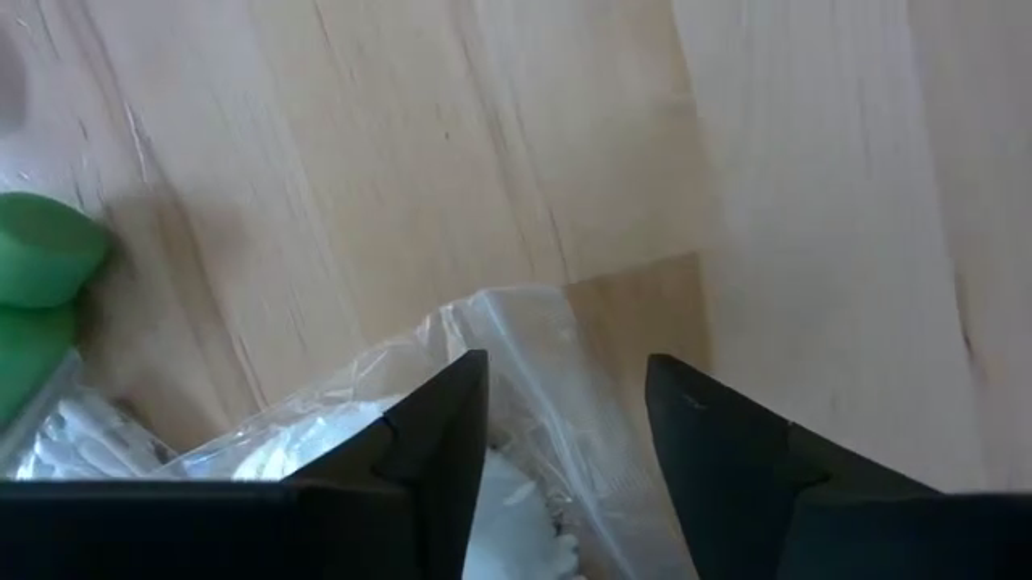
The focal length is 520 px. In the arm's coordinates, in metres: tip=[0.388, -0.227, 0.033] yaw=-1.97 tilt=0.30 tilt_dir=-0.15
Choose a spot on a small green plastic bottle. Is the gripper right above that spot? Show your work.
Small green plastic bottle: pixel (36, 274)
Where the gripper would land: (567, 372)
Gap right in the picture ≈ -0.121 m
Gap up in the picture ≈ 0.024 m
Picture right, in the arm's axes = (cos(yaw), sin(yaw)) = (cos(-1.97), sin(-1.97)) = (-0.389, -0.921)
Picture up, in the arm's axes = (-sin(yaw), cos(yaw)) = (0.921, -0.389)
Move = gap right × picture right + gap up × picture up = -0.121 × (-0.389, -0.921) + 0.024 × (0.921, -0.389) = (0.069, 0.102) m
Goal = tip + move = (0.388, -0.227) + (0.069, 0.102) = (0.457, -0.125) m
Distance to move = √(0.069² + 0.102²) = 0.123 m
Lined up (within 0.02 m)? 0.123 ≥ 0.02, so no
